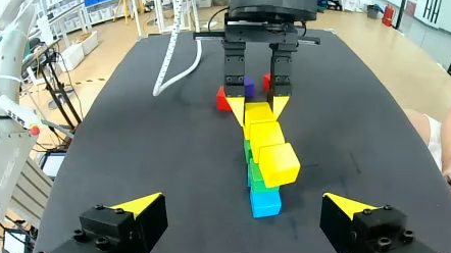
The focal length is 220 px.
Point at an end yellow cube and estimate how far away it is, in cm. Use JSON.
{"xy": [257, 112], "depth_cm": 24.2}
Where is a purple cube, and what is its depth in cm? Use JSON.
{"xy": [250, 90], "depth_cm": 39.2}
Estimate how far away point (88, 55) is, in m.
2.36
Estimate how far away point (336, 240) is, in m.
0.08
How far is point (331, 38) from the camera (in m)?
0.63
